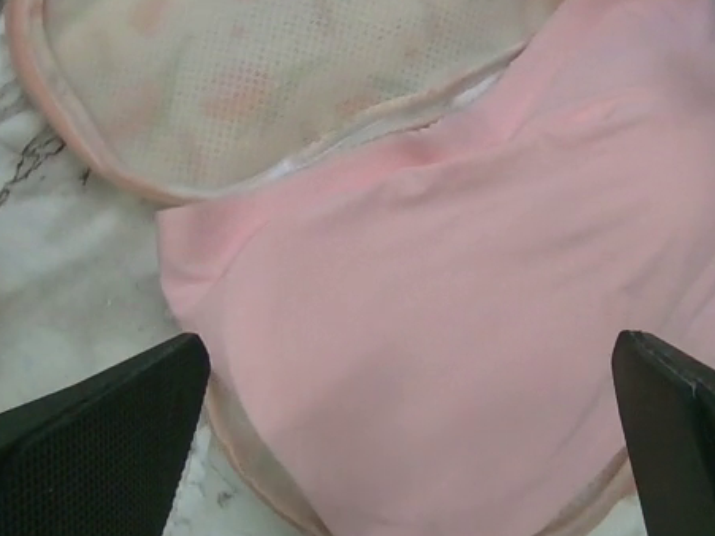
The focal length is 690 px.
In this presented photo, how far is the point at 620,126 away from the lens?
0.857ft

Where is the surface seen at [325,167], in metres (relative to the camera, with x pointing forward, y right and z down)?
(0.270, -0.011, -0.039)

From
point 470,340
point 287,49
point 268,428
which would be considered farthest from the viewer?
point 287,49

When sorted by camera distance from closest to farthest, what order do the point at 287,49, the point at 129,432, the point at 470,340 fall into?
1. the point at 129,432
2. the point at 470,340
3. the point at 287,49

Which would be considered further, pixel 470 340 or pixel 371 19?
pixel 371 19

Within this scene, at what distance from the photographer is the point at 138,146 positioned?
289 mm

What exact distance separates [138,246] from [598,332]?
18.7cm

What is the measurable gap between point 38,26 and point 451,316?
0.210 m

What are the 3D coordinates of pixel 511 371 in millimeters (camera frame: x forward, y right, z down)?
(255, 59, 39)

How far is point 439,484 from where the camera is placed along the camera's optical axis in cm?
23.7

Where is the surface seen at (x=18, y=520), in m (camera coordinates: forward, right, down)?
(0.088, -0.040, 0.030)

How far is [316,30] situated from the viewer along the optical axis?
0.292 meters

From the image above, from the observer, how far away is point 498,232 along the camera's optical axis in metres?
0.269

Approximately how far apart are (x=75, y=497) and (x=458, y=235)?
191mm

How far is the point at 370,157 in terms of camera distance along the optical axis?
27.1 centimetres

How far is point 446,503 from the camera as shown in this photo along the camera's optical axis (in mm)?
234

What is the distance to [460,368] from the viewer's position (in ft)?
0.835

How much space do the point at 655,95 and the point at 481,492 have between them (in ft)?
0.552

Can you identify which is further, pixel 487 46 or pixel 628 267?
pixel 487 46

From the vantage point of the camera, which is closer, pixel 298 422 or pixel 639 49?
pixel 298 422

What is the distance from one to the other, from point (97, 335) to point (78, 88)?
102 millimetres

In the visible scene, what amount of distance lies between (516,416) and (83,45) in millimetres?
235

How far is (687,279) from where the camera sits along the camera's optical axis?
262 mm
